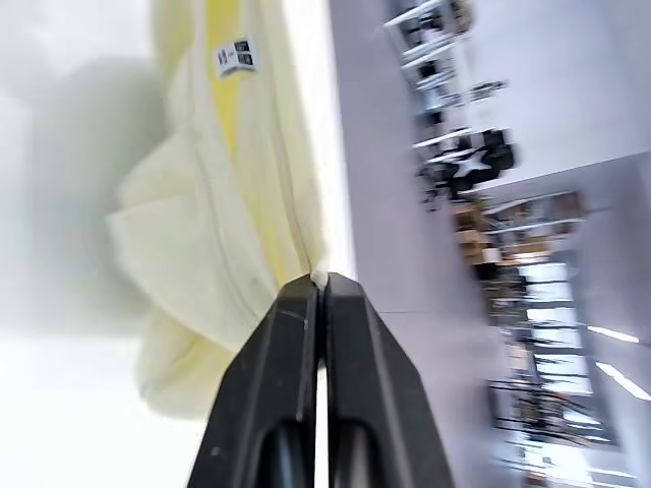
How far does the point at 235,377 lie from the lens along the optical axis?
60 mm

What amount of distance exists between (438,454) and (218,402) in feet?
0.132

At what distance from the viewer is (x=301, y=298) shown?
2.92 inches

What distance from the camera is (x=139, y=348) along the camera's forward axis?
0.720 ft

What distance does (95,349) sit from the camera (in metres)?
0.203

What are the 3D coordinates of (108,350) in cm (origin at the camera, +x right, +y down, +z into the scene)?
(-14.6, 6.0, 20.8)

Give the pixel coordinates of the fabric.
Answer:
[224,202]

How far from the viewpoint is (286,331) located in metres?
0.065

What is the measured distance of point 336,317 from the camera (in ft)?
0.224

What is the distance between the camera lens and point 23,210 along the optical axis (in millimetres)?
183

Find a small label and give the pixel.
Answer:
(235, 57)

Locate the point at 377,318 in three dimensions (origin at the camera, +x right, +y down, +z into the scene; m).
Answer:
(0.012, 0.013, 0.070)

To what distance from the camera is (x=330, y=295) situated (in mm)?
76
